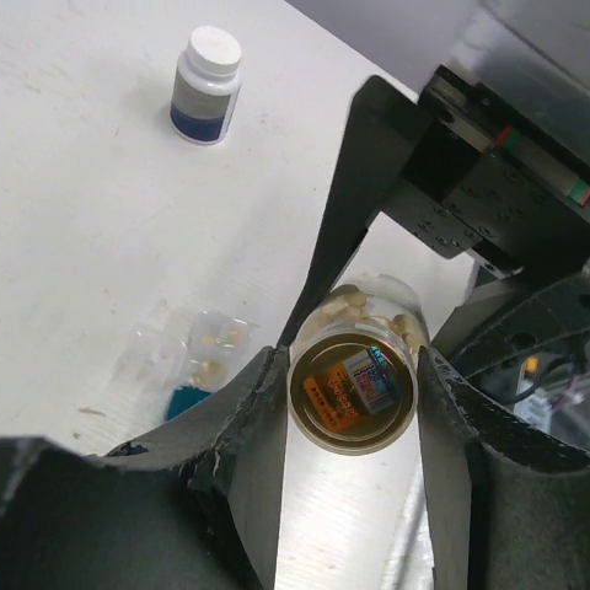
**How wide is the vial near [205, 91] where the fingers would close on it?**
1.9 in

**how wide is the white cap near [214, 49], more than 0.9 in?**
yes

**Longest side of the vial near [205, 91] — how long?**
3.7 in

